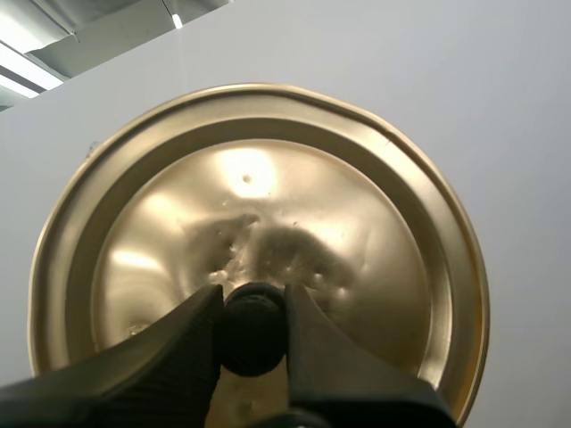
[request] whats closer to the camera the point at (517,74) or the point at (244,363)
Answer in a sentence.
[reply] For the point at (517,74) versus the point at (244,363), closer to the camera is the point at (244,363).
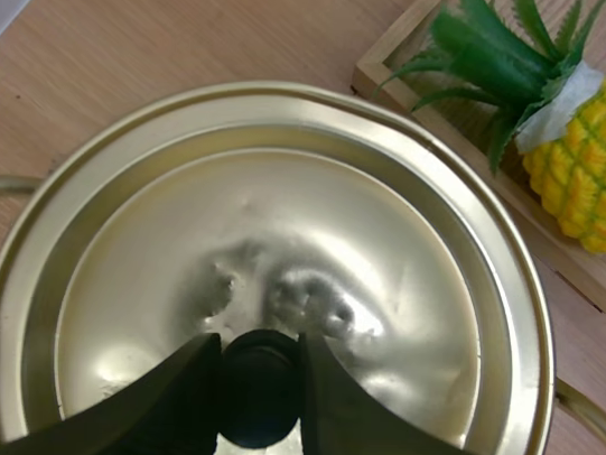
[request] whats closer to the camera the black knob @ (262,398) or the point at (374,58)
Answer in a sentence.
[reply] For the black knob @ (262,398) versus the point at (374,58), closer to the camera is the black knob @ (262,398).
